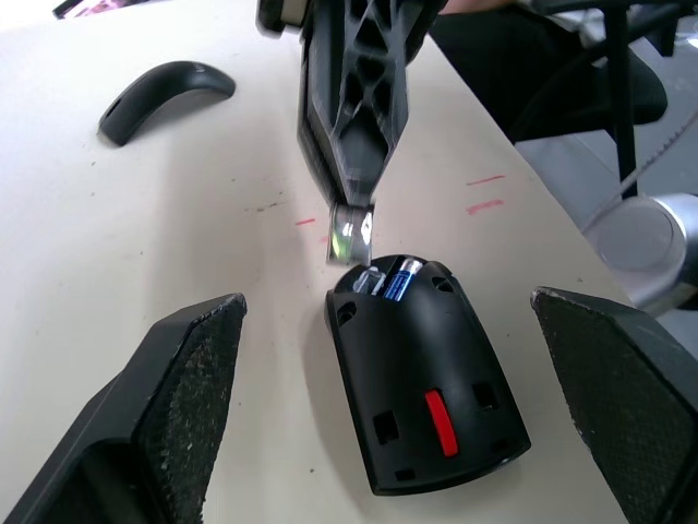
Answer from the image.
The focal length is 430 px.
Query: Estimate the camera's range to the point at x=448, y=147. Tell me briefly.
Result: Around 27 centimeters.
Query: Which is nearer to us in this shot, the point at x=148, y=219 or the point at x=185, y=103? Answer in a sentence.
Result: The point at x=148, y=219 is nearer.
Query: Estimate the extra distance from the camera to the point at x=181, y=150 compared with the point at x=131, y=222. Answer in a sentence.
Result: Depth difference is 5 centimeters.
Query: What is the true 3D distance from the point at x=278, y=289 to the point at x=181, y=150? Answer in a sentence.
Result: I'd say 16 centimeters.
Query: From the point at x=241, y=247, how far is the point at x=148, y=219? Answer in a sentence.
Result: I get 7 centimeters.
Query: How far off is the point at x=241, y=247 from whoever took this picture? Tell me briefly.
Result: About 24 centimeters.
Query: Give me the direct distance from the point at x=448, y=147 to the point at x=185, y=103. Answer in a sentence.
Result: The distance is about 23 centimeters.
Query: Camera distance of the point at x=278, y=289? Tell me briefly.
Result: About 22 centimeters from the camera.
